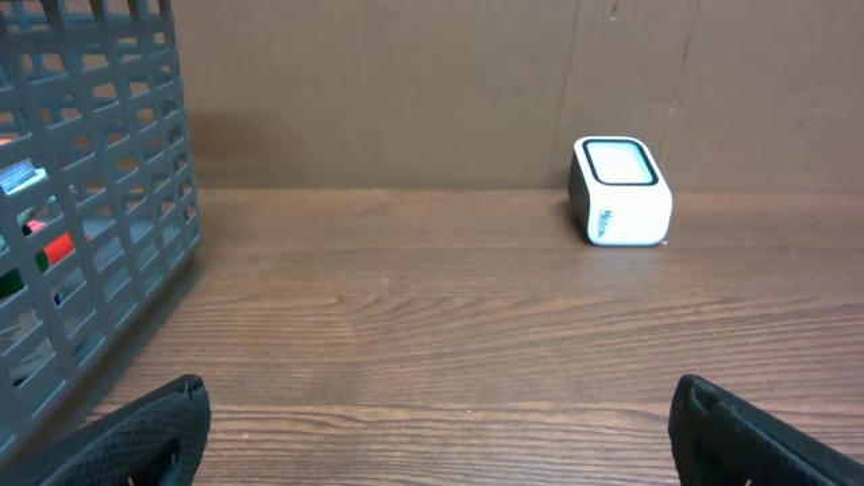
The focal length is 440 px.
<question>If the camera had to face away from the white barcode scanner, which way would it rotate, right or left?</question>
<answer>Left.</answer>
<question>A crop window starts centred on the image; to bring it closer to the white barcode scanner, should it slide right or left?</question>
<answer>Right.</answer>
